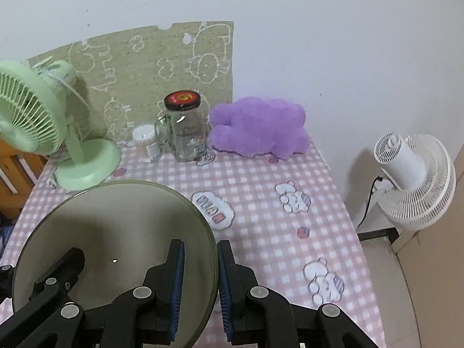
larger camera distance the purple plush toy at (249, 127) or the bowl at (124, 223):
the purple plush toy
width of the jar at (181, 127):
103 millimetres
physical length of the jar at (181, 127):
150 millimetres
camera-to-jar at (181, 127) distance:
451 millimetres
